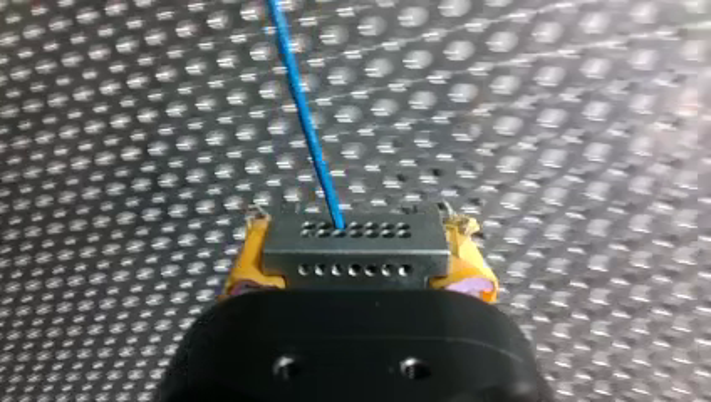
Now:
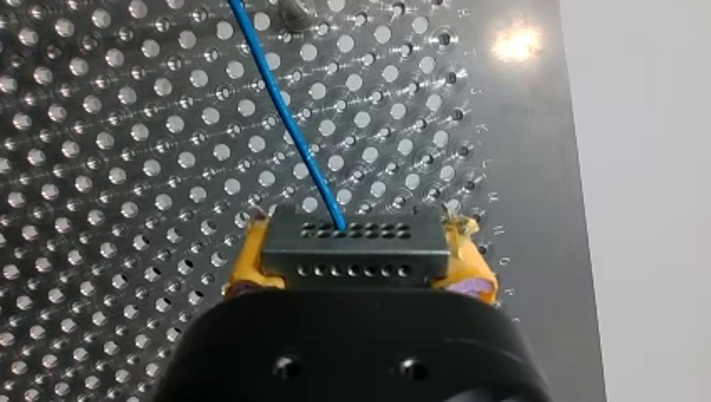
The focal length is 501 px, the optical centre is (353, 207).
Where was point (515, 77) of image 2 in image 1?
out of view
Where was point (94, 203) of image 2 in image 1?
[598, 90]
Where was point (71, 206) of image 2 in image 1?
[565, 94]
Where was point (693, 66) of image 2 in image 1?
out of view
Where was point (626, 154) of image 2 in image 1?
out of view
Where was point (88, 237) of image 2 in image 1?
[572, 132]
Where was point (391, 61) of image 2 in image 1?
out of view
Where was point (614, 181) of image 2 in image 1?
out of view
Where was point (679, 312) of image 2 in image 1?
out of view
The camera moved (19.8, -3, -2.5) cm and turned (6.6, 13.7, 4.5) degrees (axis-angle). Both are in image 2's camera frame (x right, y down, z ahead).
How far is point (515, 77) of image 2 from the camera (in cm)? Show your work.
Same point in image 1: out of view, so can't triangulate
Depth by eye ~ 27.2 cm
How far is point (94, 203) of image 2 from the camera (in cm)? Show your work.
Same point in image 1: (598, 90)
Lens distortion: small
With the camera's turn undone = (598, 90) rotated by (-6.6, -13.7, -4.5) degrees = (453, 144)
Disparity in x = 453 - 94 = 359 px
Pixels from centre = 453 - 353 = 100 px
Depth = (focal length * move right - pixels from centre * move ahead) / disparity = (501 * 19.8 - 100 * (-2.5)) / 359 = (9919.8 - (-250)) / 359 = 10169.8 / 359 = 28.3 cm
